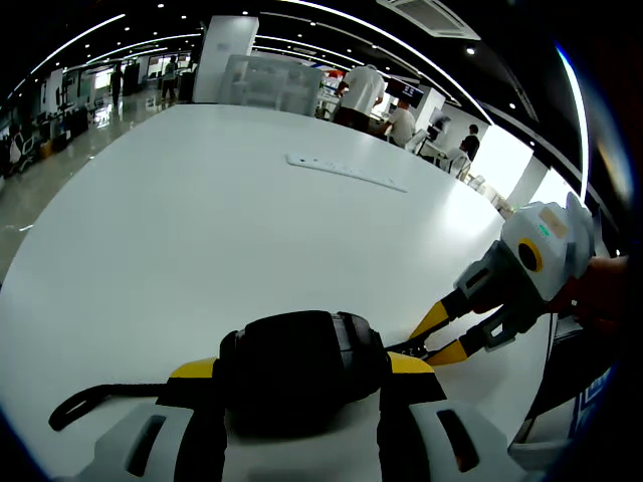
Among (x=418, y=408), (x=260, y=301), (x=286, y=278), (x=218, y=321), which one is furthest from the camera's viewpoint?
(x=286, y=278)

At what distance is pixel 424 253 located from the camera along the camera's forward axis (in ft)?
0.91

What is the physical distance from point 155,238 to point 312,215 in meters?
0.18

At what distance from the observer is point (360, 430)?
112 mm

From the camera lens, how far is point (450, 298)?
0.17 m

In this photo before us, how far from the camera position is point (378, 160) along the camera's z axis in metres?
0.52

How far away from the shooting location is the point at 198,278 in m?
0.16

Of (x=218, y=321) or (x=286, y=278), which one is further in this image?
(x=286, y=278)

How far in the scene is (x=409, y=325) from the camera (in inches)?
7.34

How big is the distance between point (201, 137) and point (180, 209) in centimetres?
25.9

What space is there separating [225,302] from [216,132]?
1.361ft

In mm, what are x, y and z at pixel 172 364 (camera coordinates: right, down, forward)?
(-95, 76, 111)

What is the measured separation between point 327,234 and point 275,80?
1019 millimetres

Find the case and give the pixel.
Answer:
[301,336]

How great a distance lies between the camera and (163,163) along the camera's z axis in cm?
26.3

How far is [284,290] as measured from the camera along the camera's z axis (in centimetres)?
17.9

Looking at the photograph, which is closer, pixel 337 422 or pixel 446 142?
pixel 337 422

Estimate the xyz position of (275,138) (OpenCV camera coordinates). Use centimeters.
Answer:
(-7.6, -26.2, 42.8)
